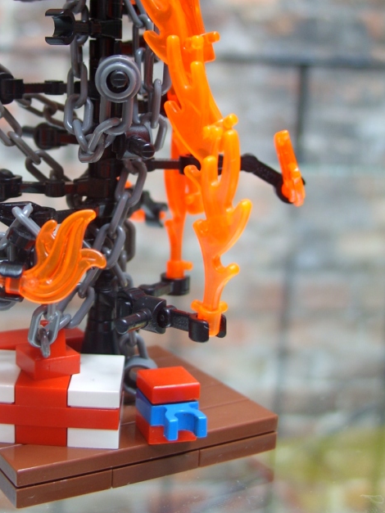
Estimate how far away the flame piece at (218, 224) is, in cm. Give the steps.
Edges: (207, 127), (215, 336)
Real size ≈ 3.2 cm
Size in the image = √((215 - 207)² + (336 - 127)²) = 209 px
Focal length ≈ 920 px
Distance from the camera = focal length · real size / size in the image = 920 · 3.2 / 209 = 14.1 cm
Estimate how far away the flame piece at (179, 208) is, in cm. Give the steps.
Edges: (172, 132), (172, 279)
Real size ≈ 2.8 cm
Size in the image = 279 - 132 = 147 px
Distance from the camera = focal length · real size / size in the image = 920 · 2.8 / 147 = 17.5 cm
